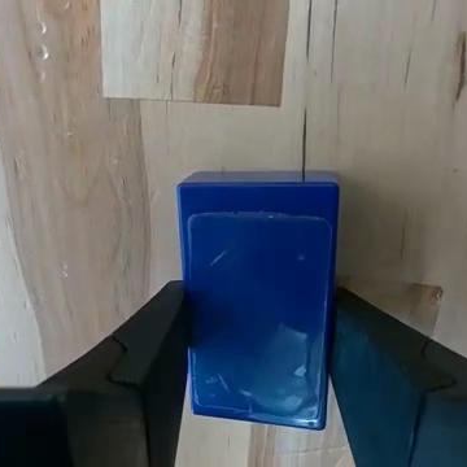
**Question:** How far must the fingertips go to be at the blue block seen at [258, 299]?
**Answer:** 28 mm

